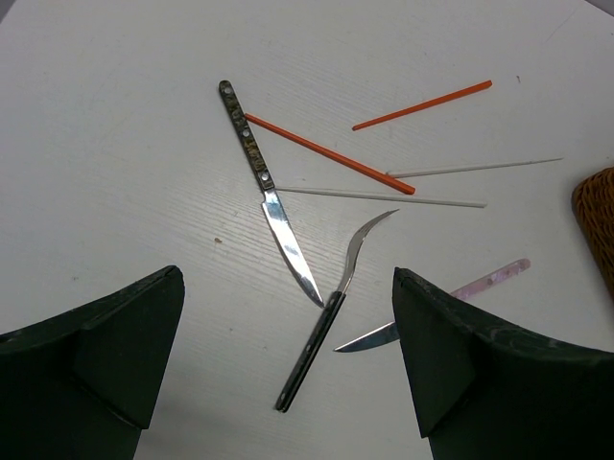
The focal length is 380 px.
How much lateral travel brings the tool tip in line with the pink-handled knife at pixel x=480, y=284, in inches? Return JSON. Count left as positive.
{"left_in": -7.6}
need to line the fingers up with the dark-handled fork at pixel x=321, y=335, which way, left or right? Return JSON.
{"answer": "right"}
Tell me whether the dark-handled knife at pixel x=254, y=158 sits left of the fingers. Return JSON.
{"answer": true}
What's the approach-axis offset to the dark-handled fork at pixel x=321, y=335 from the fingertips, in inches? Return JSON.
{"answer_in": 2.4}
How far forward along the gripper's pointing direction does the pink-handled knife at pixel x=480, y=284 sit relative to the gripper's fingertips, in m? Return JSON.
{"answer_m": 0.126}
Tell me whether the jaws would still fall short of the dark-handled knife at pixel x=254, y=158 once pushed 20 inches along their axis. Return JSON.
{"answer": false}
